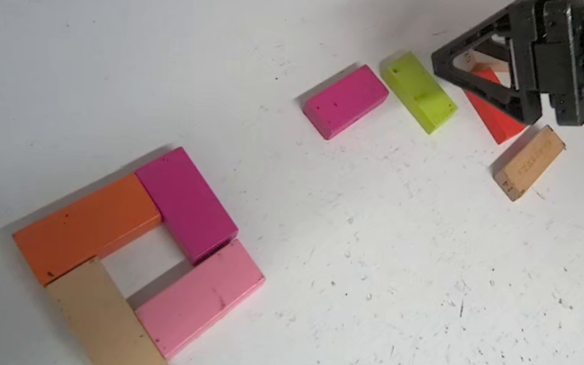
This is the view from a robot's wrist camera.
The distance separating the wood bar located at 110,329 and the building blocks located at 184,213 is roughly 6.3 cm.
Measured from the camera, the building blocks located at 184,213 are 29.9 cm away.
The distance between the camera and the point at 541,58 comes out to 22.6 cm.
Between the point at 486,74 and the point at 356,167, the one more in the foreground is the point at 486,74.
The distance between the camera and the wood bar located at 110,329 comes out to 27.5 cm.
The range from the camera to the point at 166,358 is 27.8 cm.
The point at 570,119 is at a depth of 22.9 cm.
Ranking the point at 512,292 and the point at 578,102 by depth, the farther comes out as the point at 512,292.
